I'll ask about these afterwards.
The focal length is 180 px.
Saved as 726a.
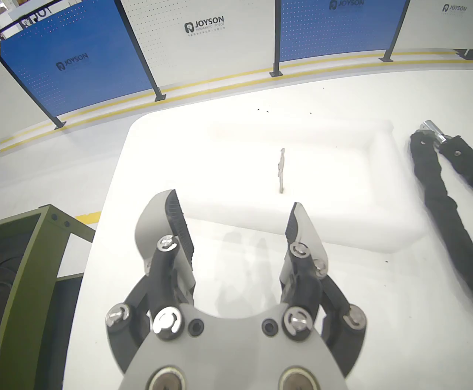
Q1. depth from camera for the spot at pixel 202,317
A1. Approx. 6.1cm.

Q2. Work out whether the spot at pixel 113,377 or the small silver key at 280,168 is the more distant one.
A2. The small silver key at 280,168.

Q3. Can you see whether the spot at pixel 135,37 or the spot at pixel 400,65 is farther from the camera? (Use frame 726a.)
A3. The spot at pixel 400,65.

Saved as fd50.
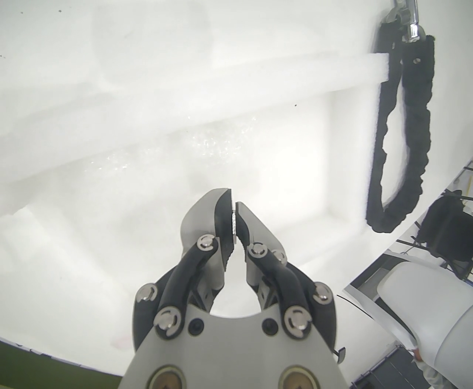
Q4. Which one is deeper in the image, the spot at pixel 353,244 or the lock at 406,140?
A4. The spot at pixel 353,244.

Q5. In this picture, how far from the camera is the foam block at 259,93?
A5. Approx. 13.2cm.

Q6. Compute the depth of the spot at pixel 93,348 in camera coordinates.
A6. Approx. 16.6cm.

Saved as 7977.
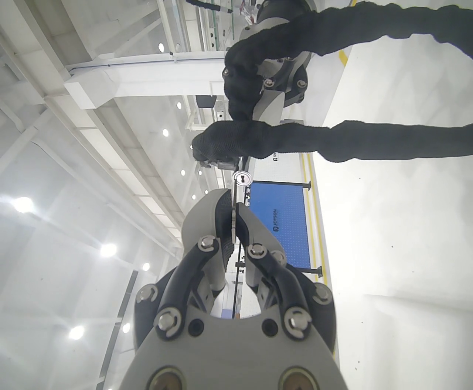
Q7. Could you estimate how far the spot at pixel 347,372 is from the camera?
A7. Approx. 34.3cm.

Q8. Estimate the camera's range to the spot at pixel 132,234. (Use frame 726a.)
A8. Approx. 21.1cm.

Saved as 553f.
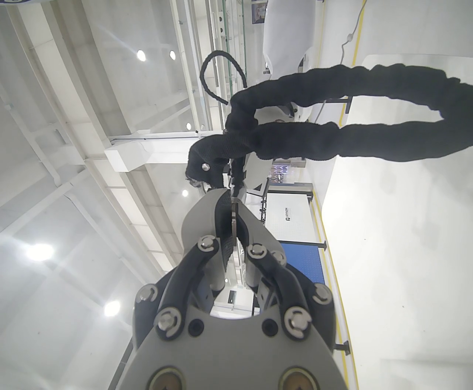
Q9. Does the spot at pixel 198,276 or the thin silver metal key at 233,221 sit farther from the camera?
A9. The thin silver metal key at 233,221.

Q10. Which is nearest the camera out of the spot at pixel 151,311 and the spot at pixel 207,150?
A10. The spot at pixel 151,311.

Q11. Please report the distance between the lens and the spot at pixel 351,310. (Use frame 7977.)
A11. Approx. 37.3cm.

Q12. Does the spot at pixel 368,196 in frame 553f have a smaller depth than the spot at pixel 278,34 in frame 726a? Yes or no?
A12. Yes.

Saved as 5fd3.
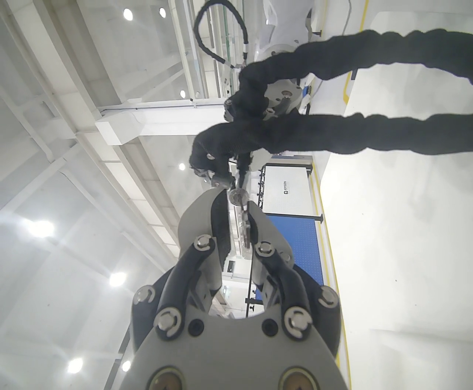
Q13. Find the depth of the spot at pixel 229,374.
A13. Approx. 4.8cm.

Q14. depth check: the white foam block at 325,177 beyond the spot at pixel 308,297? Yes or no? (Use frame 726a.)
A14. Yes.

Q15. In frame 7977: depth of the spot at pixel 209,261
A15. Approx. 8.6cm.

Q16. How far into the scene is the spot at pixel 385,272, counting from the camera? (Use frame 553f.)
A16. Approx. 33.3cm.

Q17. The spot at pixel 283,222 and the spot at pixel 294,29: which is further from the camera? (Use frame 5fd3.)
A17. The spot at pixel 283,222.

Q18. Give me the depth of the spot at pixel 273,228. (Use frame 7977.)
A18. Approx. 275.5cm.

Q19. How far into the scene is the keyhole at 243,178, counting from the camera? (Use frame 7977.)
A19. Approx. 15.1cm.

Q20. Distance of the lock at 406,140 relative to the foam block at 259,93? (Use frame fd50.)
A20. Approx. 23.1cm.

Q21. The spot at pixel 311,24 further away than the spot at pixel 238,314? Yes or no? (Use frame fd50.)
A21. No.

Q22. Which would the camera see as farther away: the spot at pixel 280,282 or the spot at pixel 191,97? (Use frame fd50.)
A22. The spot at pixel 191,97.

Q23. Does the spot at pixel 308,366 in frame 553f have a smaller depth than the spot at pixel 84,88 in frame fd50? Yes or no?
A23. Yes.

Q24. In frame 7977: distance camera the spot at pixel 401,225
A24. Approx. 26.6cm.

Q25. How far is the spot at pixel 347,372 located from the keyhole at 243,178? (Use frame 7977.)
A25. Approx. 49.3cm.

